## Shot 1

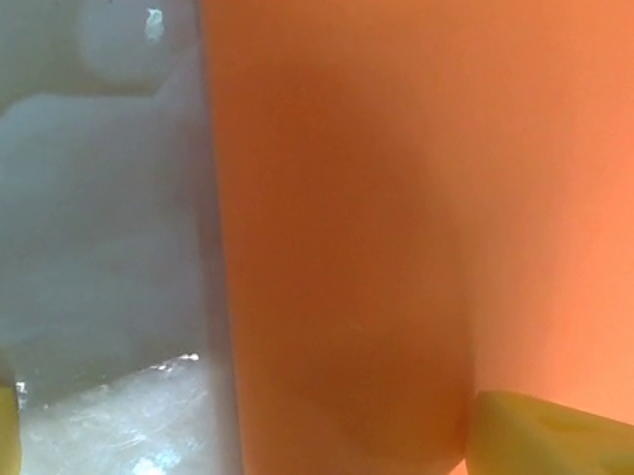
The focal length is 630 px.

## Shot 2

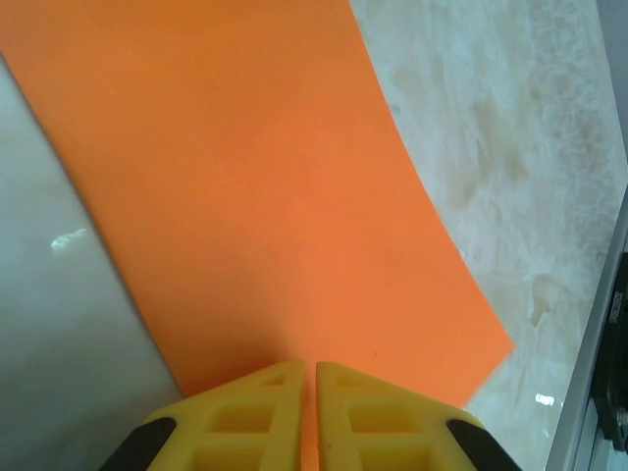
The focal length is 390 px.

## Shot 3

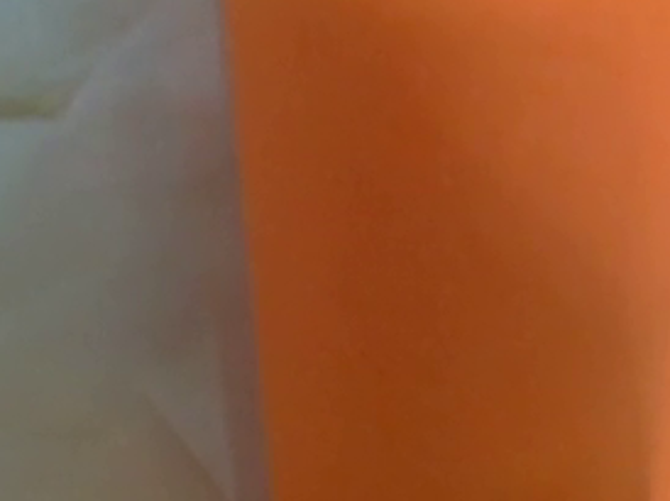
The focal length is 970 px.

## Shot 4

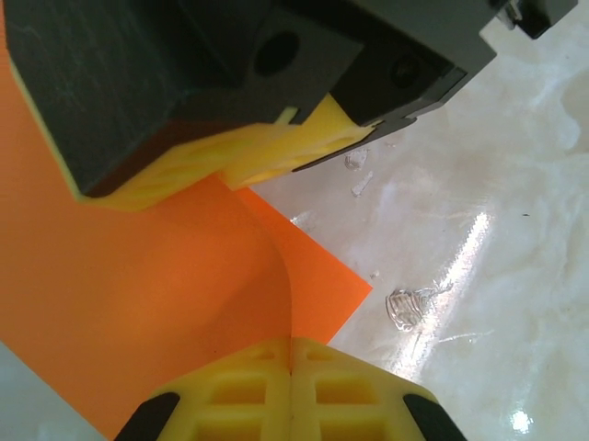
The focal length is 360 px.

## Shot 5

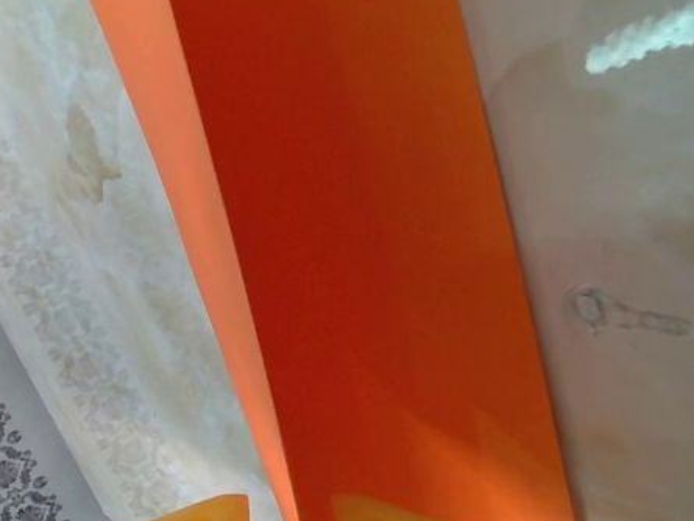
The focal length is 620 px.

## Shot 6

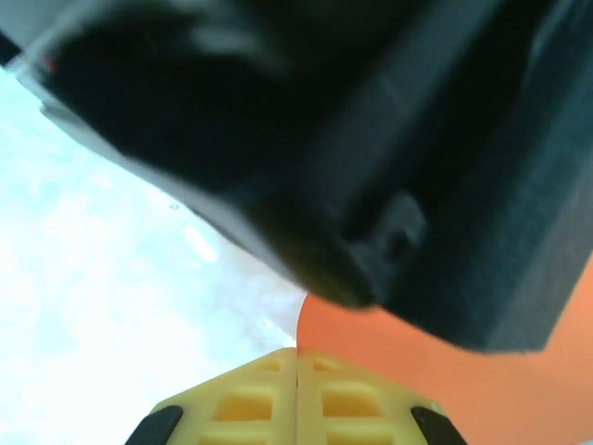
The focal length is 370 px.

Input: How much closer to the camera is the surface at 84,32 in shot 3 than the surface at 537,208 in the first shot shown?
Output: 1.4 in
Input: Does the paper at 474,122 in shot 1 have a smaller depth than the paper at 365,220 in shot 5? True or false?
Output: false
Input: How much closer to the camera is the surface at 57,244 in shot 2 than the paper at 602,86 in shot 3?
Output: 0.8 in
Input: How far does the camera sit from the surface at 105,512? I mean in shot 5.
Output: 23.9 in
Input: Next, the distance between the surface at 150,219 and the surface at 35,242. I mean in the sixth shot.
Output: 2.1 in
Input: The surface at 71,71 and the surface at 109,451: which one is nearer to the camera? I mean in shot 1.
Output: the surface at 71,71
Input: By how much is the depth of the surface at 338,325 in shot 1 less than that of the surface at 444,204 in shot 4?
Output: 1.2 in
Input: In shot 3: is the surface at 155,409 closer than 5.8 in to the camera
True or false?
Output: true
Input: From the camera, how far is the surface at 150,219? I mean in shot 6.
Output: 6.7 in
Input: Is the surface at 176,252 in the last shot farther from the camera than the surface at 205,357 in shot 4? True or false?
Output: true
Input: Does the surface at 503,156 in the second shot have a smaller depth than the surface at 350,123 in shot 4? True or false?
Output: false
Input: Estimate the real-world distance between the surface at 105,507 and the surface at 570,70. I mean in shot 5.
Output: 25.6 in
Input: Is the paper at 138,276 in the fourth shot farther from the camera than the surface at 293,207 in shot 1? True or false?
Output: true
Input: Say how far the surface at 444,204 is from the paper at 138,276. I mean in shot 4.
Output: 4.4 in
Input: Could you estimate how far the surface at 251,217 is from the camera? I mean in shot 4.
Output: 5.1 in
